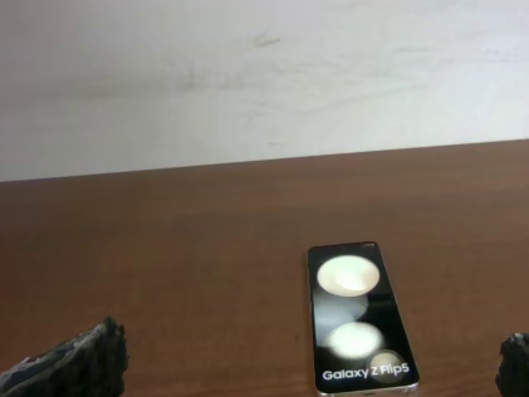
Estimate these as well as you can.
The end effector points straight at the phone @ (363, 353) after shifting 3.2 centimetres to the right and 15.3 centimetres down.
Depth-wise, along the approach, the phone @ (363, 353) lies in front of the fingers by 14.8 centimetres.
